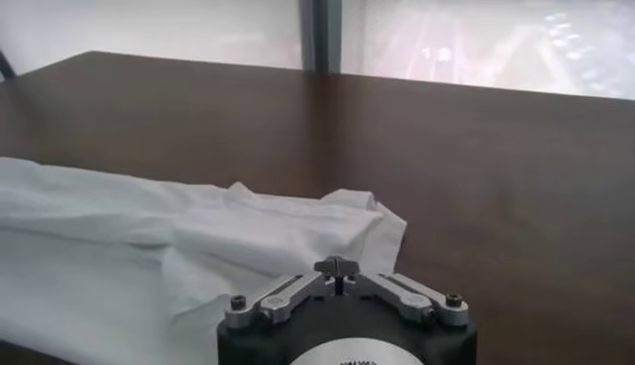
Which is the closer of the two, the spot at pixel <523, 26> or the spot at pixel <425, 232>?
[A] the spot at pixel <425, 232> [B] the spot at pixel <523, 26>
[A]
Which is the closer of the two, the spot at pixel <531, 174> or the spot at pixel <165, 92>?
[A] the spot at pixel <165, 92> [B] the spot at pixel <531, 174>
[B]
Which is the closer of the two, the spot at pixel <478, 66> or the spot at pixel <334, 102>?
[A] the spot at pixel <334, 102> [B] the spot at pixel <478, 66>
[A]
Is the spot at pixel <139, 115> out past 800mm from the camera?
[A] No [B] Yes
[A]
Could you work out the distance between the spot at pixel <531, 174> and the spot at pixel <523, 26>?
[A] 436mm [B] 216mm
[A]
